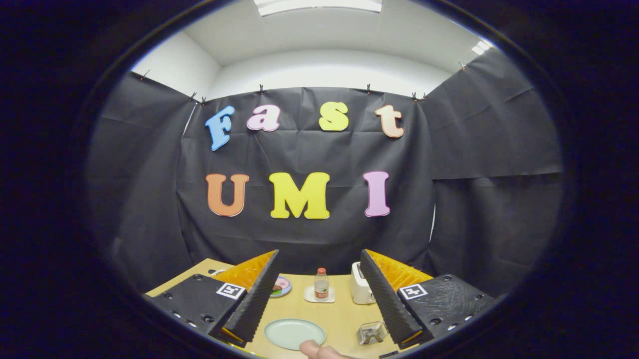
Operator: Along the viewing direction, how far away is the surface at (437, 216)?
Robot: 82.7cm
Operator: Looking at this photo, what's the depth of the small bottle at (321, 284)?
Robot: 49.7cm
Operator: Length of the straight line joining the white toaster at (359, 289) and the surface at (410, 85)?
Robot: 164.0cm
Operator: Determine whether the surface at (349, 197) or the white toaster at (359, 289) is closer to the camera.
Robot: the white toaster at (359, 289)
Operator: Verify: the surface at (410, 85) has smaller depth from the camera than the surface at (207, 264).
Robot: no
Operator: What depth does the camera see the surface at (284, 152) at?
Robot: 93.5cm
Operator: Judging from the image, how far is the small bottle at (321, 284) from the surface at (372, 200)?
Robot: 61.2cm
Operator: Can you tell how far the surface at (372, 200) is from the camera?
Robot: 92.2cm
